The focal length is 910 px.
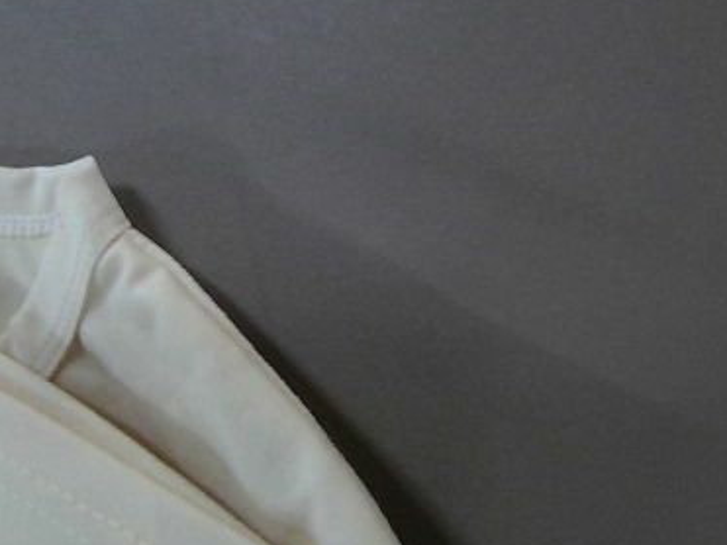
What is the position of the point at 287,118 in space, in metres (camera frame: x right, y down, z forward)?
(-0.018, -0.035, 0.206)

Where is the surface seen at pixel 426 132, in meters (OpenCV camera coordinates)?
(0.014, -0.031, 0.198)

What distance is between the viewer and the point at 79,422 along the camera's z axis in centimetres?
20.1

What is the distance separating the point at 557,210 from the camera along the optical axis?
0.192 meters

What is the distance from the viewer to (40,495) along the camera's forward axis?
0.654 ft

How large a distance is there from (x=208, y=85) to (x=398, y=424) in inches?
3.51

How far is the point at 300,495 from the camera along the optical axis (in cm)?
18.4

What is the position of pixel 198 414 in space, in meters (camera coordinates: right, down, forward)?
(-0.035, 0.030, 0.195)

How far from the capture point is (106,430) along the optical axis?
0.655 ft

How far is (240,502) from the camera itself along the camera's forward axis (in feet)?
0.626

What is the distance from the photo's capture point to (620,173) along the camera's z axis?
18.9 centimetres

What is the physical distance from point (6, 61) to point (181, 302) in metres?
0.080

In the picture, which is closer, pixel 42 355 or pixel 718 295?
pixel 718 295

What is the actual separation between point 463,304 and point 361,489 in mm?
44

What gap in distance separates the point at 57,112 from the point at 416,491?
0.406 ft

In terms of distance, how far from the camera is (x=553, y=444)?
0.192 metres

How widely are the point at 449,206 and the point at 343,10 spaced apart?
0.167 feet

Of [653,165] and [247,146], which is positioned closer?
[653,165]

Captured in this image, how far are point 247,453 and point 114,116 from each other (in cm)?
8.7

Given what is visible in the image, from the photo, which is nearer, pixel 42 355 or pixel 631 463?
pixel 631 463

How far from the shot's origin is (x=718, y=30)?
18.4 centimetres
